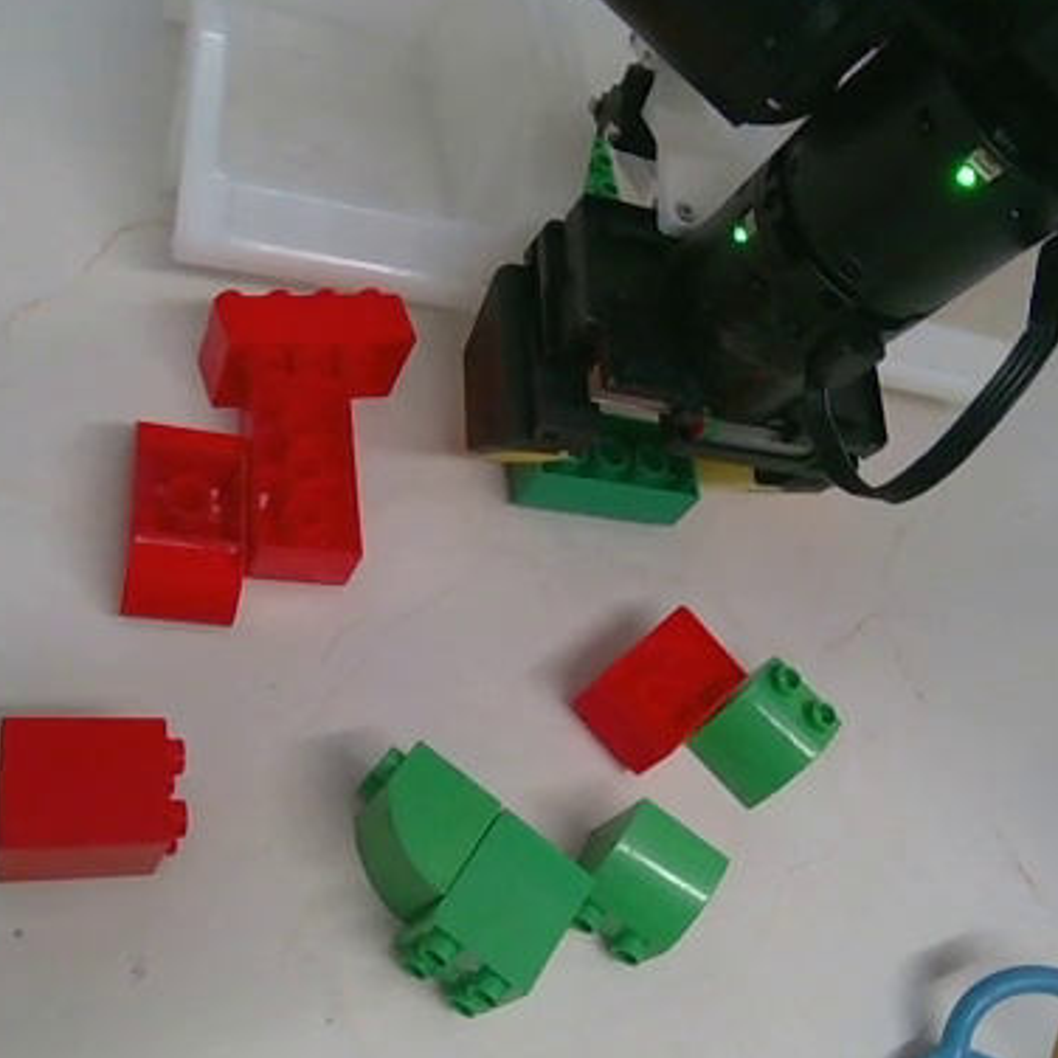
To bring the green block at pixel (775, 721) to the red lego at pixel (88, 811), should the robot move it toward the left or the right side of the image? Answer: left
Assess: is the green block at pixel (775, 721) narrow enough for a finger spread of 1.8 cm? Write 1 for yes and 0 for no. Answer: 0
